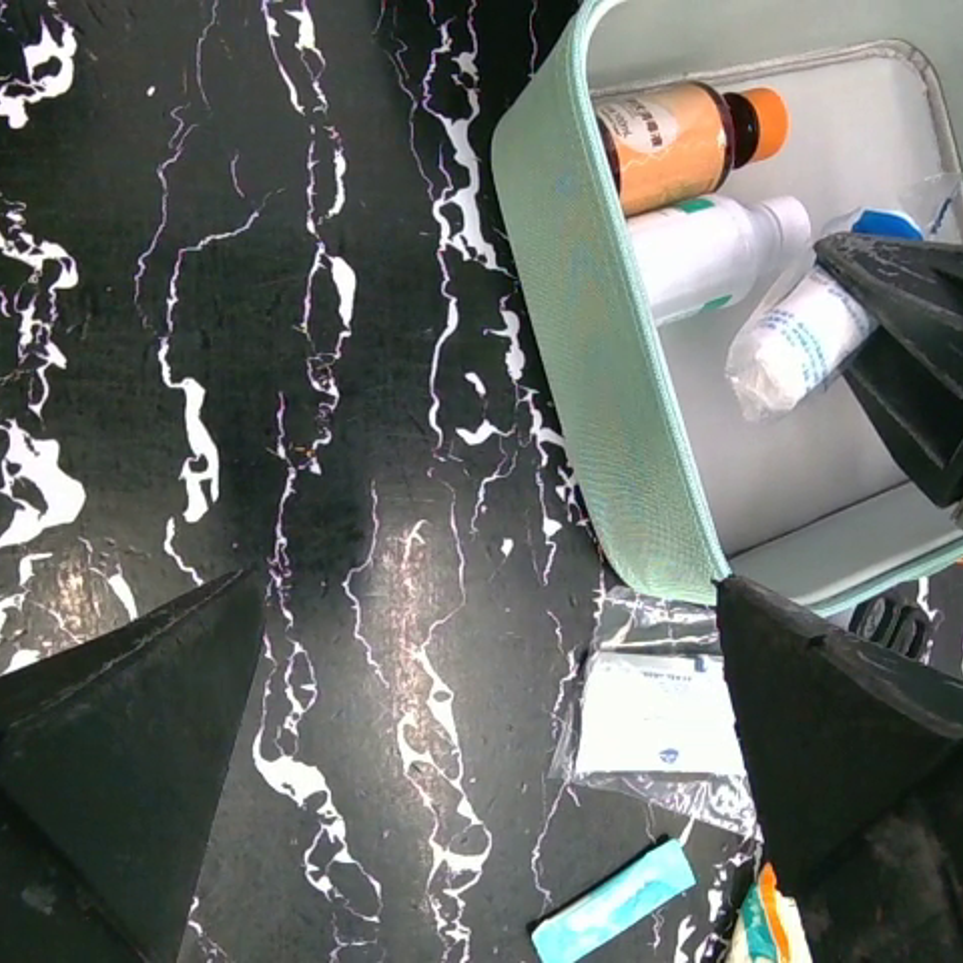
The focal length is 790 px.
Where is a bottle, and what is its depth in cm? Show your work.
Pixel: (677, 139)
Edges: (682, 82), (712, 191)
Size in the image = √((712 - 682)² + (191 - 82)²) = 113 px
True size ≈ 4.1 cm
Distance from the camera = focal length · true size / size in the image = 790 · 4.1 / 113 = 28.7 cm
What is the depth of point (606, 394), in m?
0.283
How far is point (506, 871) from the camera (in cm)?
32.2
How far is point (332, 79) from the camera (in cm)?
30.4
